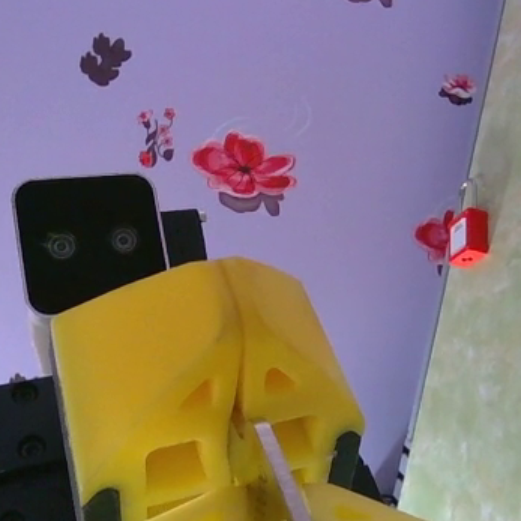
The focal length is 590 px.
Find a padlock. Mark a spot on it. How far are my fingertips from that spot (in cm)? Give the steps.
Where the fingertips would meet: pixel (277, 513), depth ~ 9.3 cm
Padlock: pixel (470, 224), depth ~ 54.4 cm
Forward = object depth - fingertip depth = 54.4 - 9.3 = 45.1 cm
Right of the fingertips ~ 18.8 cm
Down from the fingertips ~ -9.3 cm
Total distance = sqrt(forward**2 + right**2 + down**2) = sqrt(45.1**2 + 18.8**2 + (-9.3)**2) = 49.7 cm
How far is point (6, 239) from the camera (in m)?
0.63
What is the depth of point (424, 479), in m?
0.57
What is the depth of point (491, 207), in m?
0.55
